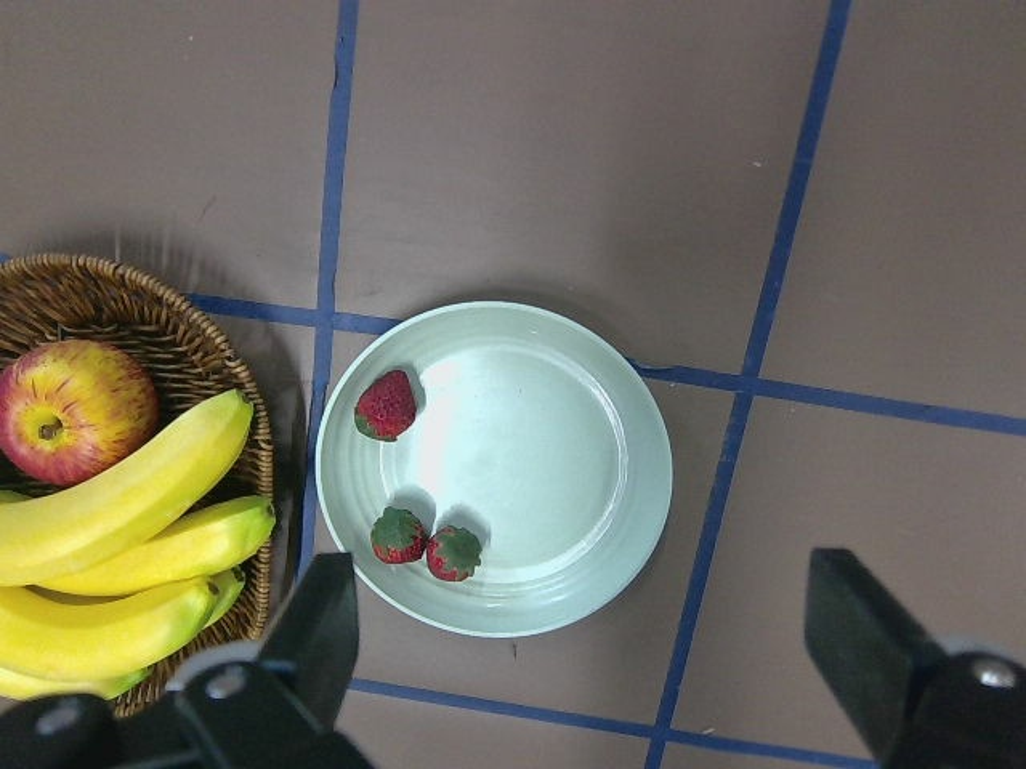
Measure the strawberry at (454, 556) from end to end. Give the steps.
True span ≈ 3.0 cm
Endpoints: (454, 526), (454, 580)
Apparent span = 580 - 526 = 54 px
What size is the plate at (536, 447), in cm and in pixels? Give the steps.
True span ≈ 19.4 cm
Endpoints: (316, 469), (670, 469)
Apparent span = 670 - 316 = 354 px
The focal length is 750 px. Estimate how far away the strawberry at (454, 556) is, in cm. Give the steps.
Depth = focal length * true span / apparent span = 750 * 3.0 / 54 = 41.7 cm
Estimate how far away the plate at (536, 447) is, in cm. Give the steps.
Depth = focal length * true span / apparent span = 750 * 19.4 / 354 = 41.1 cm
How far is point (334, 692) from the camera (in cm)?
12.8
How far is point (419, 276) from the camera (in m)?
0.408
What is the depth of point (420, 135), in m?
0.388
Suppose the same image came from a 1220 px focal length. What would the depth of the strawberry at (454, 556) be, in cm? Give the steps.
Depth = focal length * true span / apparent span = 1220 * 3.0 / 54 = 67.8 cm
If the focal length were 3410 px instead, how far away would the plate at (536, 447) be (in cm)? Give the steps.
Depth = focal length * true span / apparent span = 3410 * 19.4 / 354 = 186.9 cm
